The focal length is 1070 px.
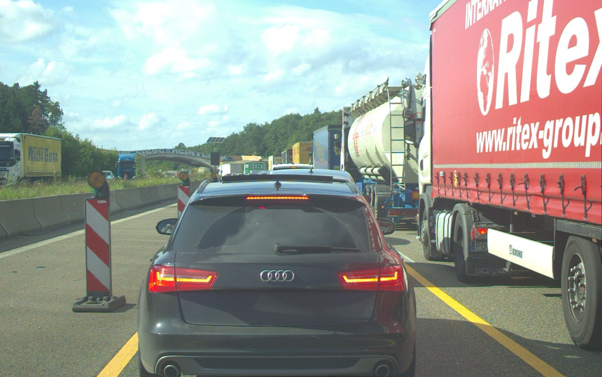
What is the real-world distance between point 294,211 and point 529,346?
3493mm

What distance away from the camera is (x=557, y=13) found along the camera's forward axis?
9.82 metres

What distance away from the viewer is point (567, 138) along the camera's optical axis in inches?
371

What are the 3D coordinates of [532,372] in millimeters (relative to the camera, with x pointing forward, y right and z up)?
(8293, 1806, -1434)

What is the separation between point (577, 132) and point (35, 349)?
4.92 m

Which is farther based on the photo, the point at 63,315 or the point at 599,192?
the point at 63,315

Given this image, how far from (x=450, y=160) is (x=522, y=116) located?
485 centimetres

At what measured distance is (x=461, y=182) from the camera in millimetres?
15053

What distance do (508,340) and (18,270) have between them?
8.88m

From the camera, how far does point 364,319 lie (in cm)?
652

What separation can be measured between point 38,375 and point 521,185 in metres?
5.69

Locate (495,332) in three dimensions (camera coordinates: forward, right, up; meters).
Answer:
(10.24, 1.87, -1.40)

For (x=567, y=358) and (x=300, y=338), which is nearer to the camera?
(x=300, y=338)

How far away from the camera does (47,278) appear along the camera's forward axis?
15.1 meters

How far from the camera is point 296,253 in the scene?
6509mm

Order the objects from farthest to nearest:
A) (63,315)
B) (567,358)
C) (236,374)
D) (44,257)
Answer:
(44,257)
(63,315)
(567,358)
(236,374)

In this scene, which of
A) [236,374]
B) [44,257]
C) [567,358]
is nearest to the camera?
[236,374]

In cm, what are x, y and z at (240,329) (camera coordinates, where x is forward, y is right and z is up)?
(637, -35, -85)

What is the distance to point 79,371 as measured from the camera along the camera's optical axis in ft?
26.9

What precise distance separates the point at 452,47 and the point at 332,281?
33.9ft

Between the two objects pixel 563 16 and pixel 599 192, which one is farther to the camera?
pixel 563 16

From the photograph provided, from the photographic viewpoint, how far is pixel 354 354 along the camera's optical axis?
636 cm

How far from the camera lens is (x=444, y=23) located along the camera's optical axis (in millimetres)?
16699
